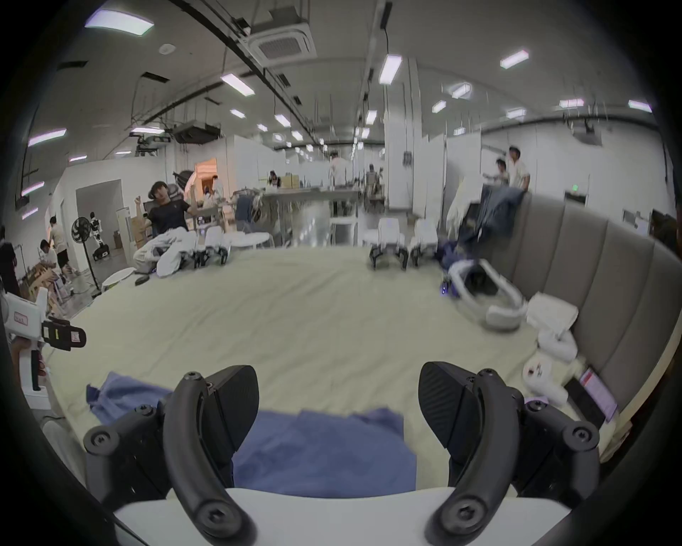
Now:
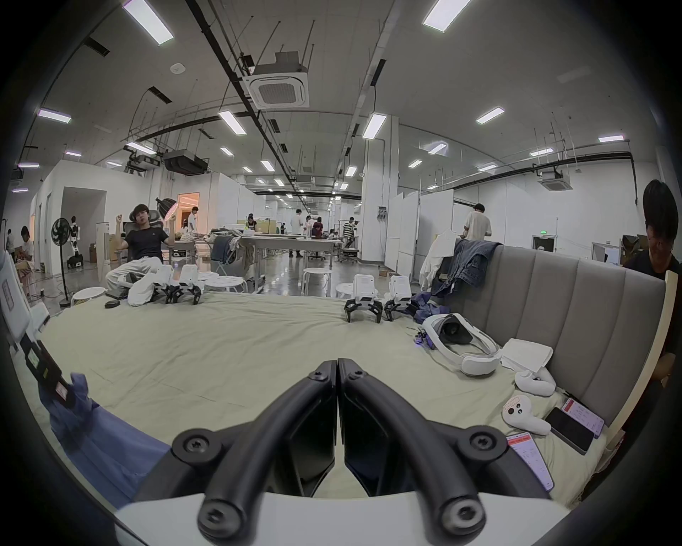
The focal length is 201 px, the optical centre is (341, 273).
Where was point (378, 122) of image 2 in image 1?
[394, 65]
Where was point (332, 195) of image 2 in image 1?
[354, 143]
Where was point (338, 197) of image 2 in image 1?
[360, 145]
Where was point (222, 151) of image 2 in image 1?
[233, 114]
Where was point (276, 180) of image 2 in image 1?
[294, 134]
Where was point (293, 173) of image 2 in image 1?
[310, 124]
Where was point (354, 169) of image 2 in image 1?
[374, 115]
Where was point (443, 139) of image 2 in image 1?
[467, 81]
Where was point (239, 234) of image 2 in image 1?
[261, 192]
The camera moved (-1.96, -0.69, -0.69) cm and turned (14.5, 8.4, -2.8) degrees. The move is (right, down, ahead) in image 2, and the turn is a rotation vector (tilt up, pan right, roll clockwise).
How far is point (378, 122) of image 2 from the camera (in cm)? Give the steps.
Same point in image 1: (394, 65)
Lens distortion: too large to triangulate
Depth ≈ 350.1 cm
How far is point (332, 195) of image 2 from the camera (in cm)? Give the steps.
Same point in image 1: (354, 143)
Lens distortion: too large to triangulate
Depth ≈ 694.8 cm
